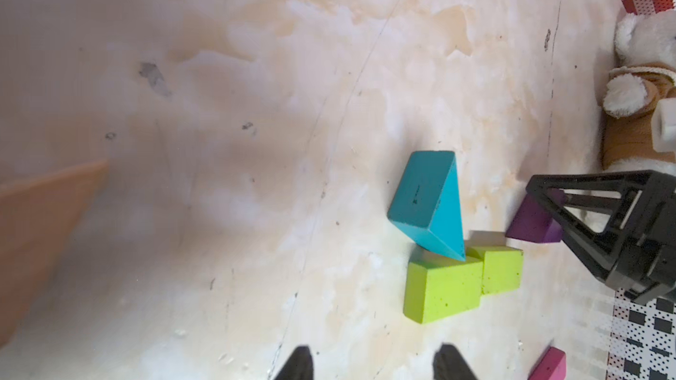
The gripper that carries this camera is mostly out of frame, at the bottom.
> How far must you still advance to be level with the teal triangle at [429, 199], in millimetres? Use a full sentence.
The along-axis distance from the fingertips to the teal triangle at [429, 199] works out to 78 mm.
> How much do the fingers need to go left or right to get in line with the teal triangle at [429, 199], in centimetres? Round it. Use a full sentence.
Lining my fingers up with the teal triangle at [429, 199] takes a sideways move of 3 cm right.
